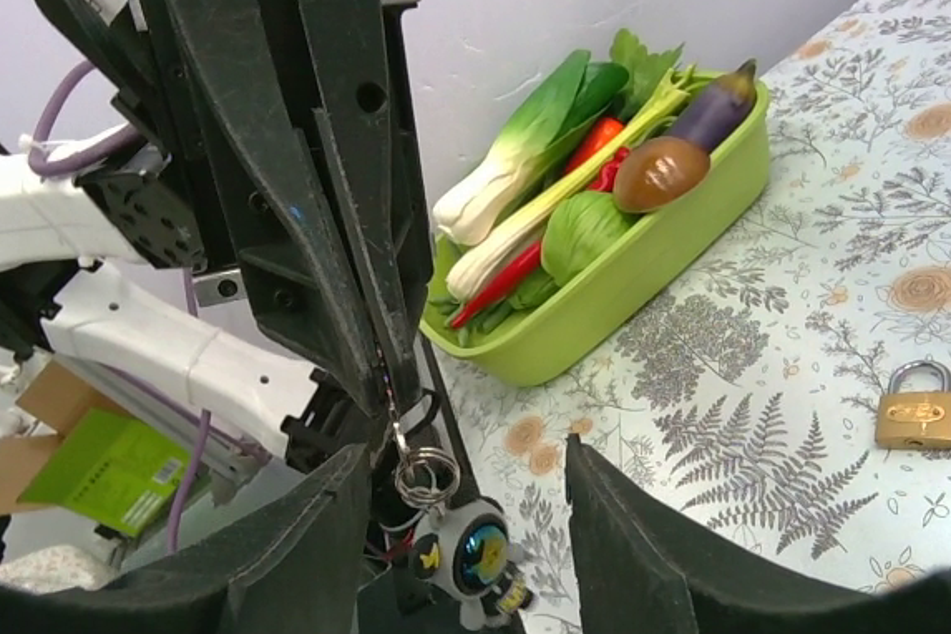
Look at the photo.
To push the floral-printed table cover at (862,268) off the farther of the photo's left and right edges, which side of it do I poke, right or left?
right
Would pulling the brass padlock to the right bring it closer to the centre of the photo?
no
